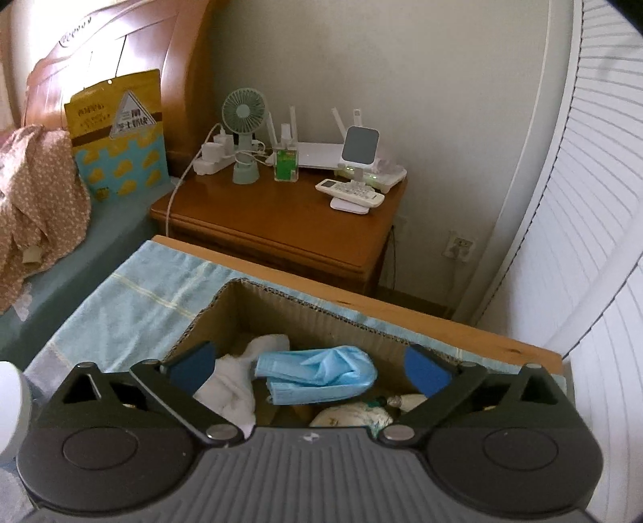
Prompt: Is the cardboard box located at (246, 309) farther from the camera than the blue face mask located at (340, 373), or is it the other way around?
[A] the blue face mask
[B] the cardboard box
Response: B

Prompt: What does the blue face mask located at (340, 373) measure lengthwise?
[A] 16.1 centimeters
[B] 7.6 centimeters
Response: B

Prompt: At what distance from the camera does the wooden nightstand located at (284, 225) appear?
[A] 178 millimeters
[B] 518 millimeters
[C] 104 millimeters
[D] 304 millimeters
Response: B

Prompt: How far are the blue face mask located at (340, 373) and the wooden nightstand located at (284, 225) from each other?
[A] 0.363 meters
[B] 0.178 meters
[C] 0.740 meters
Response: A

